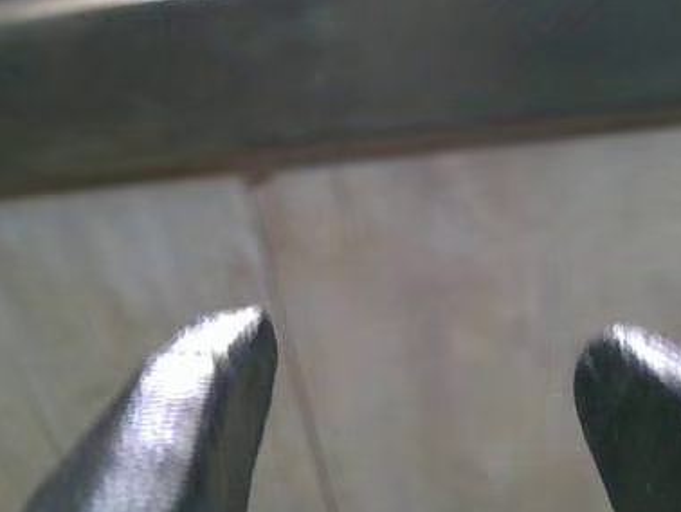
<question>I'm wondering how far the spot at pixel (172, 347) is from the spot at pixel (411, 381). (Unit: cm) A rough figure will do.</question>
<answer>36 cm</answer>
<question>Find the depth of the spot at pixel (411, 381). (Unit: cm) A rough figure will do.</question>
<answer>44 cm</answer>
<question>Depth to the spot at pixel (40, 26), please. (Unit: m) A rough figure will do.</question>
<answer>0.32 m</answer>
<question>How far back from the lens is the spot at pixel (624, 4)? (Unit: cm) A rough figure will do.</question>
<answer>30 cm</answer>
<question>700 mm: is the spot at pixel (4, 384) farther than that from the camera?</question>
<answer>No</answer>
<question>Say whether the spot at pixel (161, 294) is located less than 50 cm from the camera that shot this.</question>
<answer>Yes</answer>
